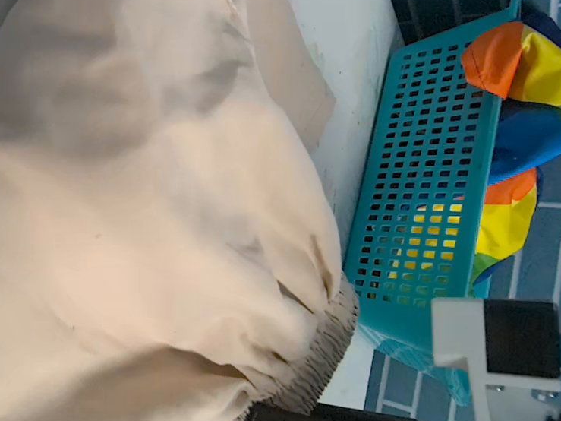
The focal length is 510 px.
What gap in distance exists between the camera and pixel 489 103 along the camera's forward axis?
0.573 m

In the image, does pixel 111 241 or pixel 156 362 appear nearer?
pixel 111 241

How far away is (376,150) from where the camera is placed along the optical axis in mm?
613

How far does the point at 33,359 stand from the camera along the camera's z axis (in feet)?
0.519

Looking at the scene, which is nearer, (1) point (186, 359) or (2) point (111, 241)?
(2) point (111, 241)

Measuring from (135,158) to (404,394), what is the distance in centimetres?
71.4

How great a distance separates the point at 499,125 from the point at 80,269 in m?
0.490

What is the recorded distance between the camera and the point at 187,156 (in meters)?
0.189

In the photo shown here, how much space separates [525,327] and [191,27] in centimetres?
16.8

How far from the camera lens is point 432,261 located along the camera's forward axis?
0.543m

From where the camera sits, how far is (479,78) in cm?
54.8

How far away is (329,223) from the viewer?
0.301 m

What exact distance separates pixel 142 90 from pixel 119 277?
2.49 inches

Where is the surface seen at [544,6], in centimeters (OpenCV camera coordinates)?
(25.2, -19.9, 68.6)

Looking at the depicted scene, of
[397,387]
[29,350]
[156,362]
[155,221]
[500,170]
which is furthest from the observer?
[397,387]

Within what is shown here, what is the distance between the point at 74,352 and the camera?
6.88 inches

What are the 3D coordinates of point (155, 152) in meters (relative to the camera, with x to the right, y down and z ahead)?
(-0.042, -0.018, 0.174)
